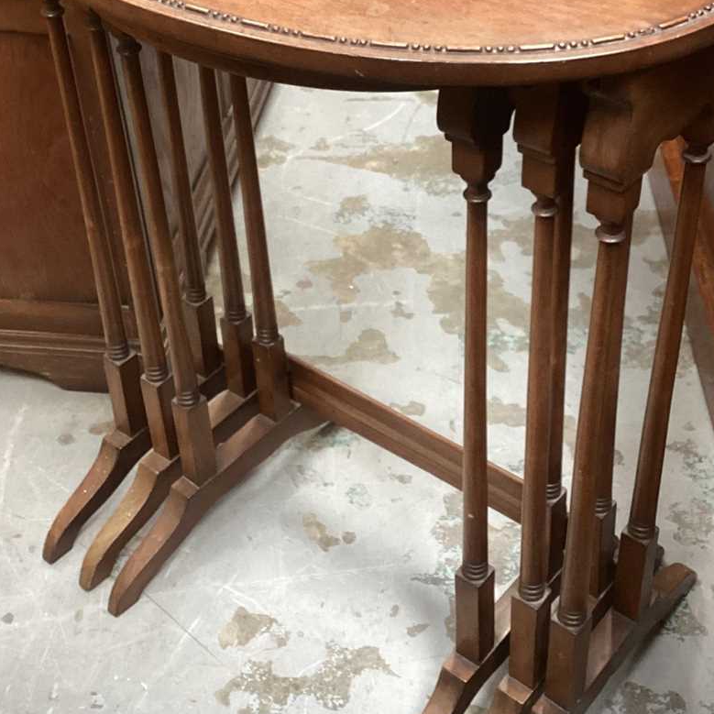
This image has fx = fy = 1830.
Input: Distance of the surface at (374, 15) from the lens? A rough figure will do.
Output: Somewhere near 126 cm.
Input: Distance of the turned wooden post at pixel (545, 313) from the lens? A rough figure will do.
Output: Somewhere near 141 cm.
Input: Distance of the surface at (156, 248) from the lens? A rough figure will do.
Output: Somewhere near 171 cm.
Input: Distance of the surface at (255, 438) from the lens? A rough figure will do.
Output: Somewhere near 197 cm.
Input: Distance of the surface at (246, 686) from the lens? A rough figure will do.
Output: Somewhere near 176 cm.
